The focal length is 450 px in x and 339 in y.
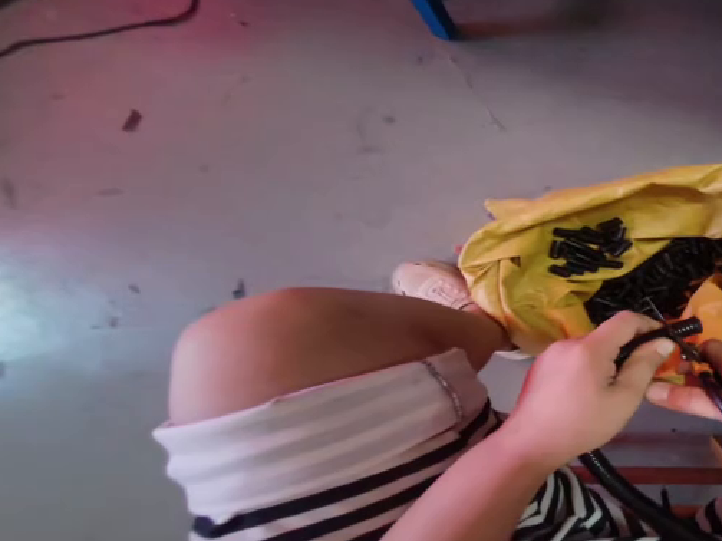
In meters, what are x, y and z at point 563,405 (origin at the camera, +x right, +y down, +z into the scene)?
(0.089, 0.096, 0.237)

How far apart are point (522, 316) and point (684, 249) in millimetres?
284

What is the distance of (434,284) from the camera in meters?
0.779

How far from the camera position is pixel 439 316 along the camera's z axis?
442 millimetres

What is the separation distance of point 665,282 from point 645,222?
0.124 metres

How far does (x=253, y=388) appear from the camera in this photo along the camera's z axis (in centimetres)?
29.7

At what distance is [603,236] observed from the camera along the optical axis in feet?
2.100

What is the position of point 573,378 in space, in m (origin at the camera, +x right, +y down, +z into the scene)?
(0.097, 0.078, 0.243)

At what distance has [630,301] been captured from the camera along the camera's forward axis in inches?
24.38

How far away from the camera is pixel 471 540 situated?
0.756 ft

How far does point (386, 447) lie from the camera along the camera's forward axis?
287 millimetres

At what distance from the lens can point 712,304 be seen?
1.462 ft

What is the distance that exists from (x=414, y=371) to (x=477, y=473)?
0.089m

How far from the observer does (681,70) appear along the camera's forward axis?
27.43 inches

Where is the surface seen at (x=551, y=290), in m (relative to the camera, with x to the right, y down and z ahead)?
(0.215, 0.029, 0.624)
